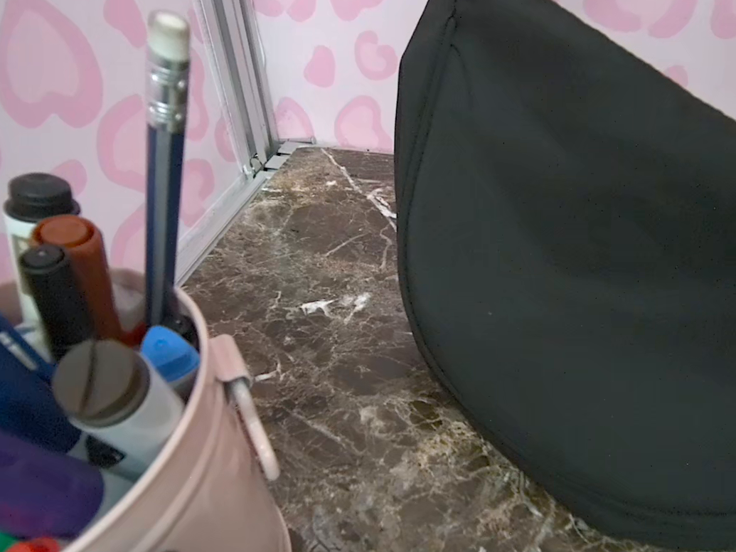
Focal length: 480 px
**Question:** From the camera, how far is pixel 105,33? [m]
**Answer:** about 0.353 metres

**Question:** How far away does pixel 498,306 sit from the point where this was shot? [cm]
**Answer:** about 20.8 centimetres

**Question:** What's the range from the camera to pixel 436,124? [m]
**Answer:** about 0.219 metres

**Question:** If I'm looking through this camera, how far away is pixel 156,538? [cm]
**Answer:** about 10.3 centimetres

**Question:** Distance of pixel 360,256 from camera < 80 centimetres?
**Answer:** yes

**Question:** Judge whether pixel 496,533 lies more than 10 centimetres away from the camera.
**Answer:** yes

